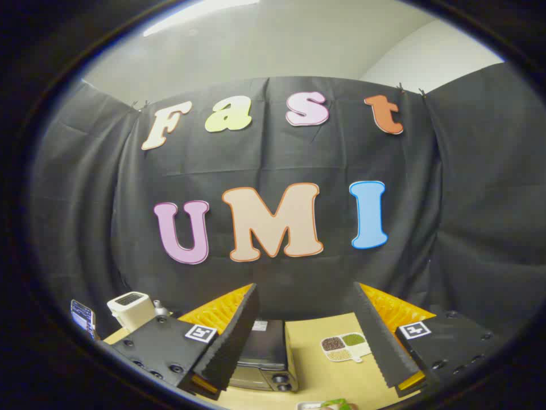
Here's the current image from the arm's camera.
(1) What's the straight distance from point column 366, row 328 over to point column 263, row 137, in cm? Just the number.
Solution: 76.9
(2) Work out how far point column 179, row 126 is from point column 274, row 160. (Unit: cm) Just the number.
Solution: 55.6
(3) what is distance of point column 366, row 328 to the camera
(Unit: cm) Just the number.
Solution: 8.3
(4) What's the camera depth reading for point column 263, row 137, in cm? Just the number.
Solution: 72.6
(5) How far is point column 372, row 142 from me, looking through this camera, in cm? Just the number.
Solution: 69.9
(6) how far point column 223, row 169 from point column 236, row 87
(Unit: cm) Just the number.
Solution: 53.6
